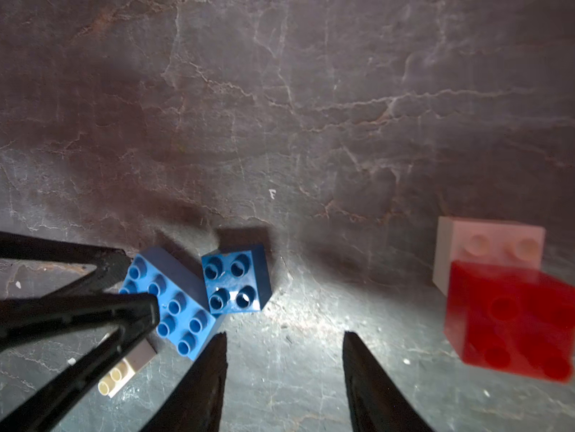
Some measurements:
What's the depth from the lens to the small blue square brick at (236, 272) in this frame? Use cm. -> 13.1
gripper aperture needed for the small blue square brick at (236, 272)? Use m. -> 0.036
